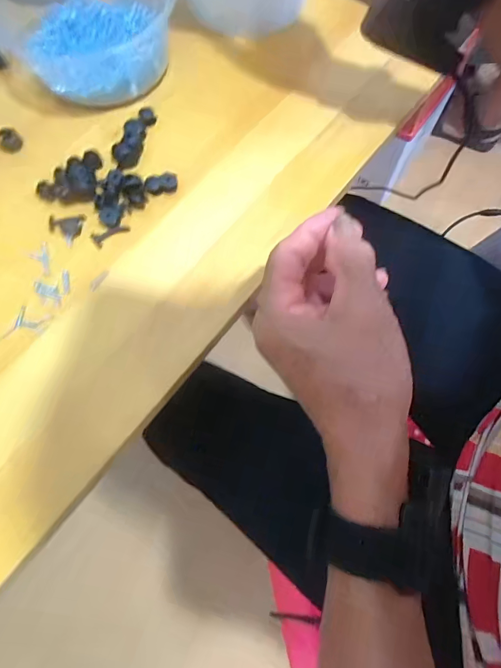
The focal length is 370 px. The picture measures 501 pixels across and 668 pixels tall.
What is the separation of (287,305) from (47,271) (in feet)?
0.634

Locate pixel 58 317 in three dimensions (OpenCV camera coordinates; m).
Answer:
(-0.131, -0.012, 0.256)

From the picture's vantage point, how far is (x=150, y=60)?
306 millimetres

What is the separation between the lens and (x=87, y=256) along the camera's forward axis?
0.888ft

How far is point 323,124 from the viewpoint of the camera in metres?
0.310

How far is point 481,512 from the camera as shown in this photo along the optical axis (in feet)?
0.844

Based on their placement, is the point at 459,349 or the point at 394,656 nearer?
the point at 394,656

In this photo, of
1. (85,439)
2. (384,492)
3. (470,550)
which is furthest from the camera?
(470,550)

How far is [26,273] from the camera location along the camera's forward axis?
273 mm

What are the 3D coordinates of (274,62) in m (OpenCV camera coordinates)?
(0.022, -0.244, 0.325)

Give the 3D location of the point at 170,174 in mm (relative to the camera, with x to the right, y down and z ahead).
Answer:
(-60, -122, 280)

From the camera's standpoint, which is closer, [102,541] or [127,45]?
[127,45]

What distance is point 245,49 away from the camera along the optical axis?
0.332m

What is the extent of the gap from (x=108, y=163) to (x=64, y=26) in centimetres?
14.3

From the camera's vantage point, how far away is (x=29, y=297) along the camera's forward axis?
26.5 cm

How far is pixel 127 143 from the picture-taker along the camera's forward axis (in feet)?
0.937

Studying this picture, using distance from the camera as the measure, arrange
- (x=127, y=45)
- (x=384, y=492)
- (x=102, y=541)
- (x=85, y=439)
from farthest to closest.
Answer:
1. (x=102, y=541)
2. (x=127, y=45)
3. (x=85, y=439)
4. (x=384, y=492)

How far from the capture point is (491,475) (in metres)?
0.261

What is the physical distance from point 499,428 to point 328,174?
0.242 m

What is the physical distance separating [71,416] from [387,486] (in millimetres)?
189

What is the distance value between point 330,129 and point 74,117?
0.218 m

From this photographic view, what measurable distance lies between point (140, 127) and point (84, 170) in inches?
2.37

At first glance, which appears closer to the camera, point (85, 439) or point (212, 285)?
point (85, 439)
